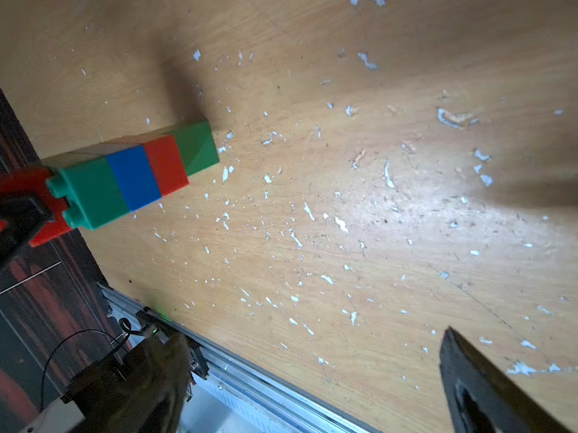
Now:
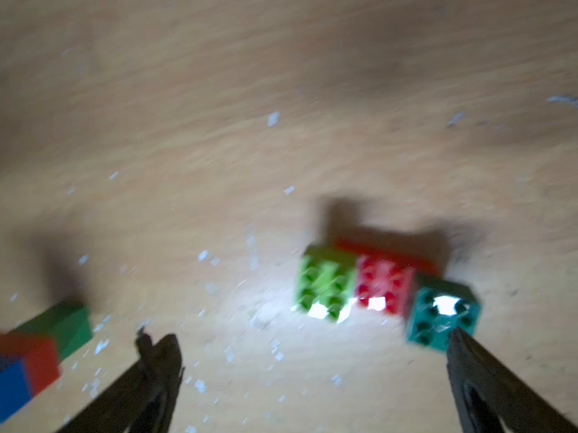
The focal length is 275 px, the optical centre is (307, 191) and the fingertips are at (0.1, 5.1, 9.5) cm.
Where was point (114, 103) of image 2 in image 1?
out of view
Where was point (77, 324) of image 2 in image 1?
[201, 137]
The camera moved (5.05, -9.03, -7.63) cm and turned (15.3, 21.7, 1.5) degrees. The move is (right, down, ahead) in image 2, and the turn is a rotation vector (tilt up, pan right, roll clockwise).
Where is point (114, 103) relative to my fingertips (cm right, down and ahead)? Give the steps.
In image 1: out of view, so can't triangulate
Depth ≈ 20.1 cm
Right of the camera ≈ -14.2 cm
Down from the camera ≈ -6.0 cm
From the fingertips = (right, down, depth) - fingertips = (-14.2, -6.0, 20.1) - (0.1, 5.1, 9.5) = (-14.3, -11.1, 10.6) cm
If I closed now, would that point be between the fingertips? no
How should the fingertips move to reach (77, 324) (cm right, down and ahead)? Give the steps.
In image 1: (201, 137)
Lens distortion: small, but non-square pixels can throw off triangulation
Depth ≈ 23.3 cm
Right of the camera ≈ -19.6 cm
Down from the camera ≈ 10.6 cm
From the fingertips = (right, down, depth) - fingertips = (-19.6, 10.6, 23.3) - (0.1, 5.1, 9.5) = (-19.7, 5.5, 13.8) cm
If I closed now, would that point be between the fingertips? no
